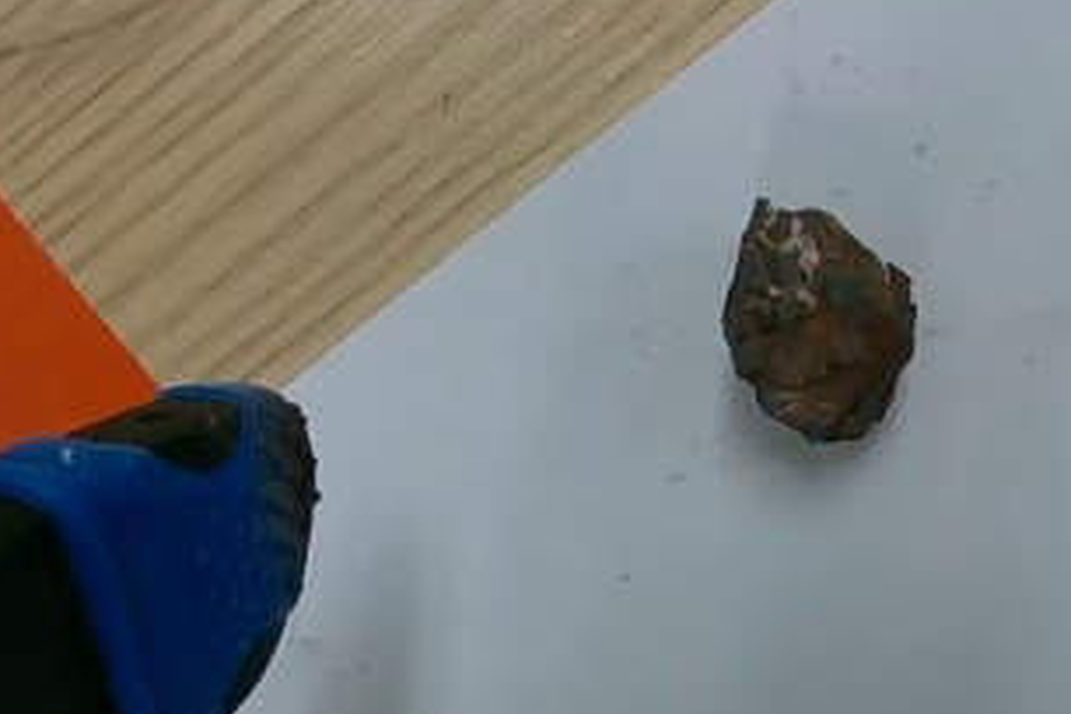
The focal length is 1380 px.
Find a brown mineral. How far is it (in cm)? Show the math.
Pixel: (820, 323)
Edge pixels: (779, 420), (851, 234)
Apparent size = √((851 − 779)² + (420 − 234)²) = 199 px
True size ≈ 2.1 cm
Depth = focal length × true size ÷ apparent size = 1380 × 2.1 ÷ 199 = 14.6 cm
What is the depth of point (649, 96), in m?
0.16
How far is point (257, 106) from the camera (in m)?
0.15
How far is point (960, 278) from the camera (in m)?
0.16
